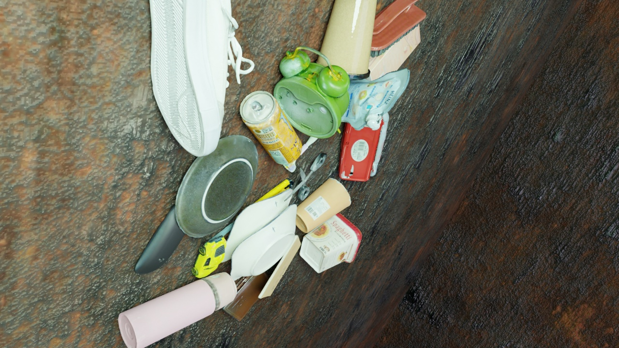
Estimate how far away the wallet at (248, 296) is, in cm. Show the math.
Opposite edges: (264, 272), (237, 320)
Physical size across the line of sight ≈ 12.4 cm
Apparent size = √((264 − 237)² + (320 − 272)²) = 55 px
Focal length ≈ 440 px
Distance from the camera = focal length × physical size ÷ apparent size = 440 × 12.4 ÷ 55 = 99.2 cm
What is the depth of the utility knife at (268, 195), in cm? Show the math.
Opposite edges: (207, 241), (291, 180)
Physical size across the line of sight ≈ 19.5 cm
Apparent size = √((291 − 207)² + (241 − 180)²) = 104 px
Distance from the camera = focal length × physical size ÷ apparent size = 440 × 19.5 ÷ 104 = 82.5 cm
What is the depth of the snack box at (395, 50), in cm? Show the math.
Opposite edges: (419, 25), (368, 79)
Physical size across the line of sight ≈ 15.0 cm
Apparent size = √((419 − 368)² + (79 − 25)²) = 74 px
Distance from the camera = focal length × physical size ÷ apparent size = 440 × 15.0 ÷ 74 = 89.2 cm
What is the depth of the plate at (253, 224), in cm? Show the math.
Opposite edges: (225, 252), (292, 190)
Physical size across the line of sight ≈ 17.8 cm
Apparent size = √((292 − 225)² + (252 − 190)²) = 91 px
Distance from the camera = focal length × physical size ÷ apparent size = 440 × 17.8 ÷ 91 = 86.1 cm
